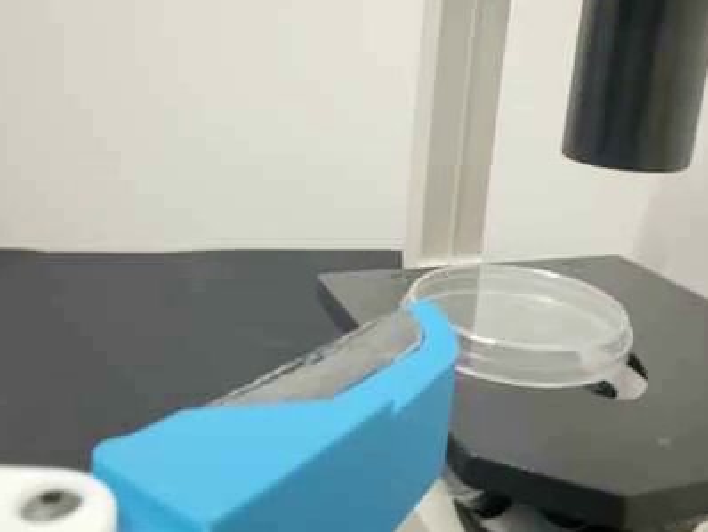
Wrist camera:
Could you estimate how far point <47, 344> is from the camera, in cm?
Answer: 69.0
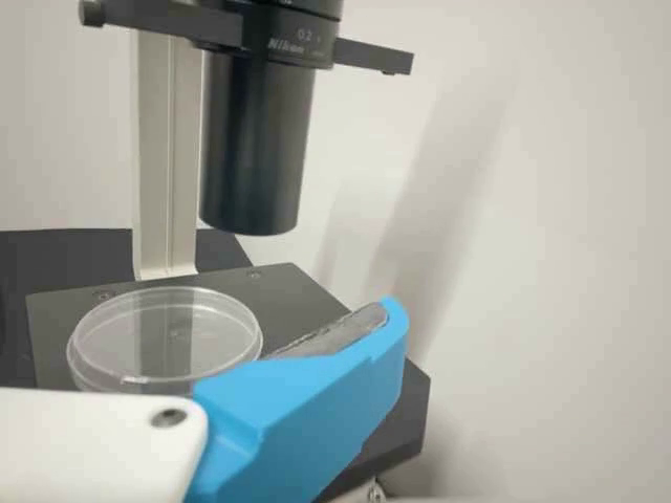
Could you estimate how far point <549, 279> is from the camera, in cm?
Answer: 23.2
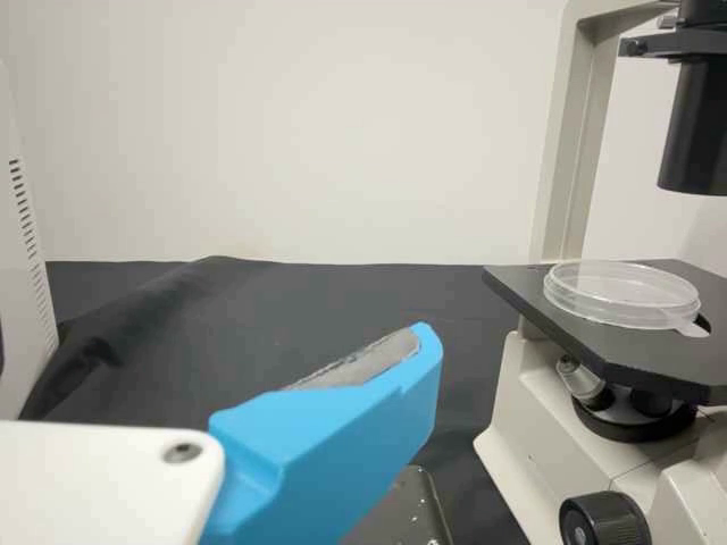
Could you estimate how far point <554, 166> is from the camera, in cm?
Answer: 42.4
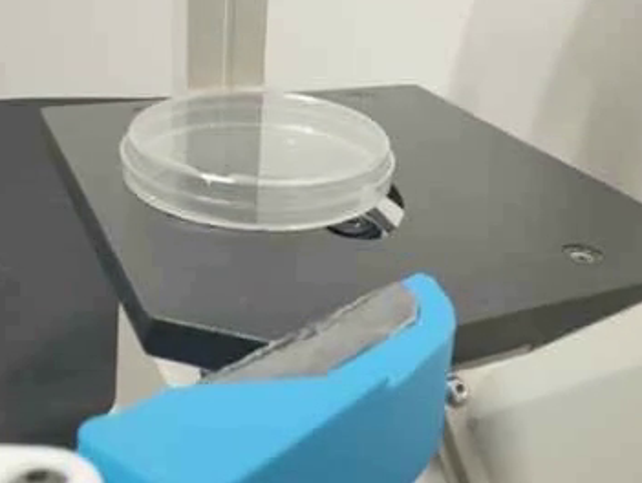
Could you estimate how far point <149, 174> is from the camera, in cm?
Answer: 24.1
